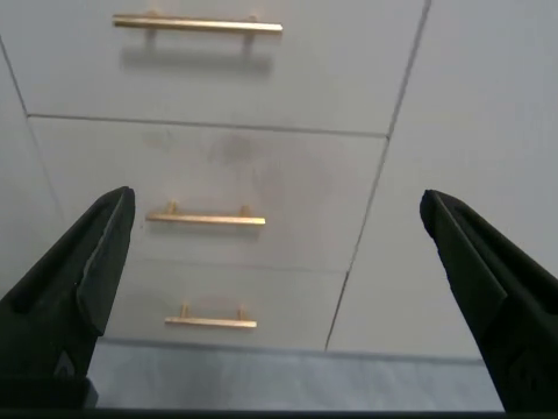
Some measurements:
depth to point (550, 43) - 35.5 centimeters
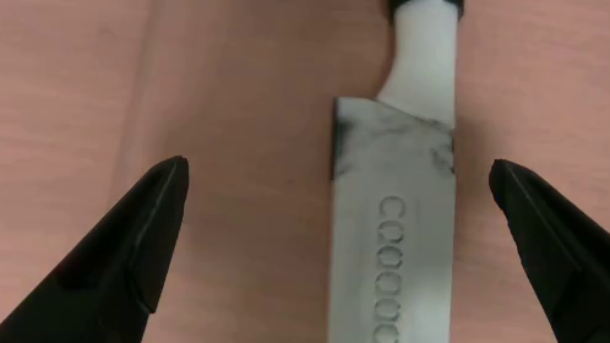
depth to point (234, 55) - 15.2 centimeters
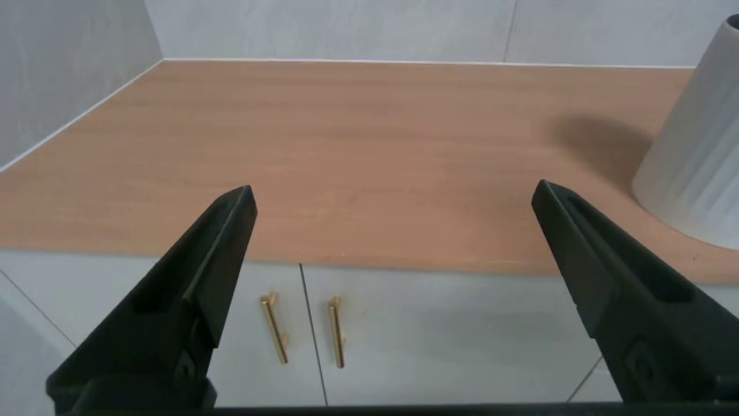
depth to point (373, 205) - 40.9 centimeters
